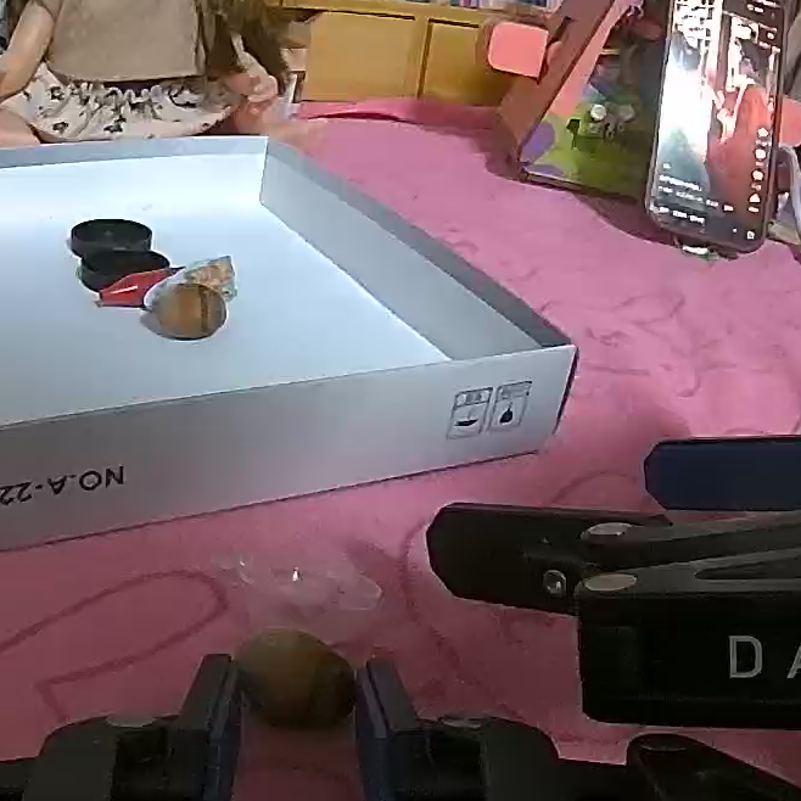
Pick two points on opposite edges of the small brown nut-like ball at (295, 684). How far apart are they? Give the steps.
Real size ≈ 1.9 cm
Edges: (295, 629), (295, 727)
Size in pixels = 727 - 629 = 98 px
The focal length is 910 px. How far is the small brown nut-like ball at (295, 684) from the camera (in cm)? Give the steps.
Depth = focal length · real size / size in pixels = 910 · 1.9 / 98 = 17.6 cm
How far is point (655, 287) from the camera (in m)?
0.413
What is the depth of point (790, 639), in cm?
9.9
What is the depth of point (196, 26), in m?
0.500
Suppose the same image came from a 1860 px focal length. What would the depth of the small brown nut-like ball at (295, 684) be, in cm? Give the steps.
Depth = focal length · real size / size in pixels = 1860 · 1.9 / 98 = 36.1 cm
